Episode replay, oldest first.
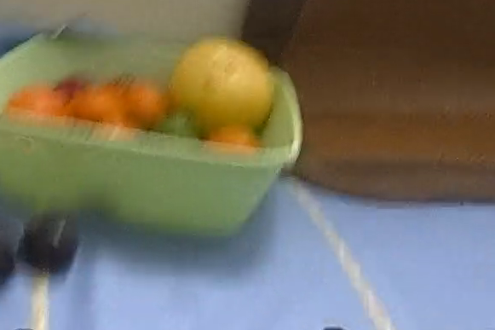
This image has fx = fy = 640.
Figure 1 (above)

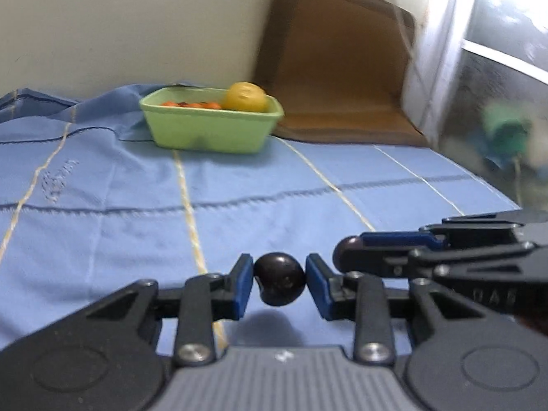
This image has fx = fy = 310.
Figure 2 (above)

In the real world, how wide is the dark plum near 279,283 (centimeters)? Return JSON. {"estimate_cm": 2.2}
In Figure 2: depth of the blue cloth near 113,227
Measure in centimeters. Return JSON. {"estimate_cm": 20.3}
